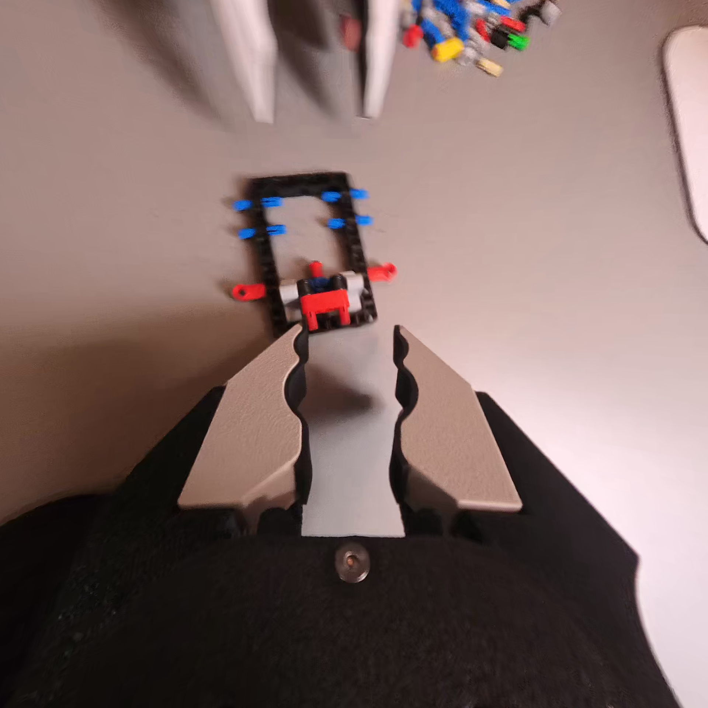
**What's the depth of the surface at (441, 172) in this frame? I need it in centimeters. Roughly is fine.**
The surface at (441, 172) sits about 18 centimeters away.

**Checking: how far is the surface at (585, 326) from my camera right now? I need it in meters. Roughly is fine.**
Approximately 0.19 meters.

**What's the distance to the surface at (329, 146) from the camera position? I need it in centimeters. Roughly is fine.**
18 centimeters from the camera.

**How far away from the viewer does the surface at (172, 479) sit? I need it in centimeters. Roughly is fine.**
7 centimeters or so.

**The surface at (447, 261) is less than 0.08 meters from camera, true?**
no

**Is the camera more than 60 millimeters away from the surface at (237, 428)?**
yes

